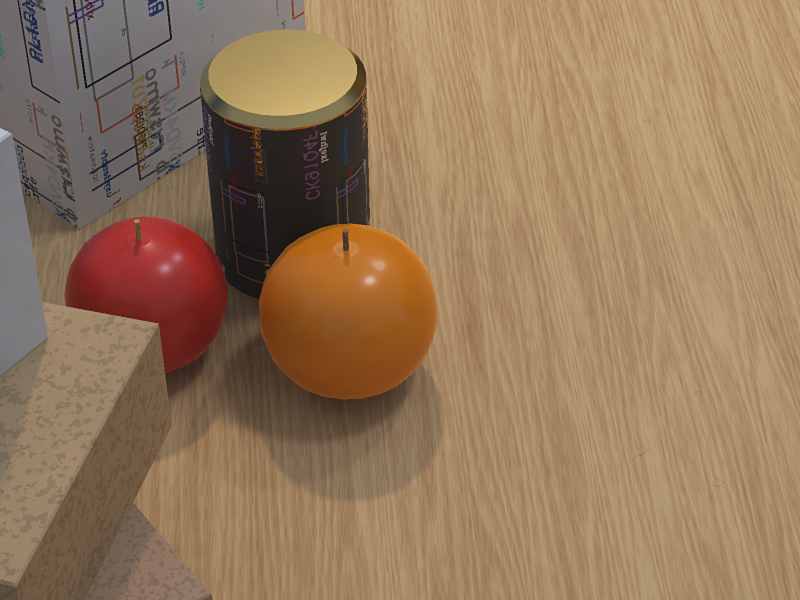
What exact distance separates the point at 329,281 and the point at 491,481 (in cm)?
10.9

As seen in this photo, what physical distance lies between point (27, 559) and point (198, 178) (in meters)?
0.369

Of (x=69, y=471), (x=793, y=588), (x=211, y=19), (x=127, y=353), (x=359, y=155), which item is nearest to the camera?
(x=69, y=471)

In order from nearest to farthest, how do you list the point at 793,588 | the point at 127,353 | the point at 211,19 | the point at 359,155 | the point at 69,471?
the point at 69,471 → the point at 127,353 → the point at 793,588 → the point at 359,155 → the point at 211,19

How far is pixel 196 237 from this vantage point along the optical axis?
0.863 metres

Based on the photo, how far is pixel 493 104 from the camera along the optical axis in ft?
3.380

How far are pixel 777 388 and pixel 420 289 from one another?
0.554ft

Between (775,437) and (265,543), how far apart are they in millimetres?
226

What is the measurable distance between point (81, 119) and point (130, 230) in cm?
9.3

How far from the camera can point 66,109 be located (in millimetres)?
910

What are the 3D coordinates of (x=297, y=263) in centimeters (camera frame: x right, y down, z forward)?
(-4.4, -1.6, 83.3)

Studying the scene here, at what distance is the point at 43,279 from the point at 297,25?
0.640ft

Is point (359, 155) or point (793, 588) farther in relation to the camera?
point (359, 155)

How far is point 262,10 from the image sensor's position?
0.985m

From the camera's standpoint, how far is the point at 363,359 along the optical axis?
0.823 m

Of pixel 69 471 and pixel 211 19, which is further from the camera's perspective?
pixel 211 19

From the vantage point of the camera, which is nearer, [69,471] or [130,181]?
[69,471]

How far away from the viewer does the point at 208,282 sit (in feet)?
2.790

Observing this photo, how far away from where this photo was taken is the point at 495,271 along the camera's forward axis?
930 millimetres

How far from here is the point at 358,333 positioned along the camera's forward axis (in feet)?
2.686

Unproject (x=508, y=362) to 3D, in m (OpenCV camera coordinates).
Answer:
(0.049, 0.028, 0.883)

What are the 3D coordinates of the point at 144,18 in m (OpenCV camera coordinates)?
(-0.121, -0.133, 0.922)

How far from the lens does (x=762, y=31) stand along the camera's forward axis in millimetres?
1078
